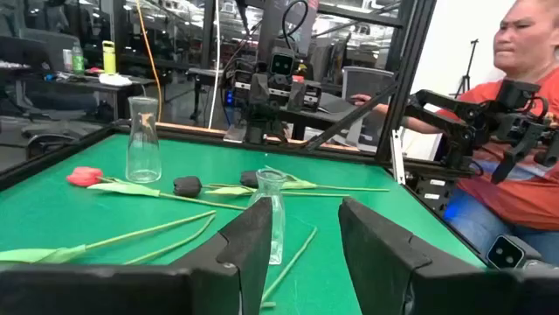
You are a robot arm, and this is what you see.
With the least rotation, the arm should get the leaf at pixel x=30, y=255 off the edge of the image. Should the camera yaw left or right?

right

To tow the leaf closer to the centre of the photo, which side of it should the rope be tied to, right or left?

right

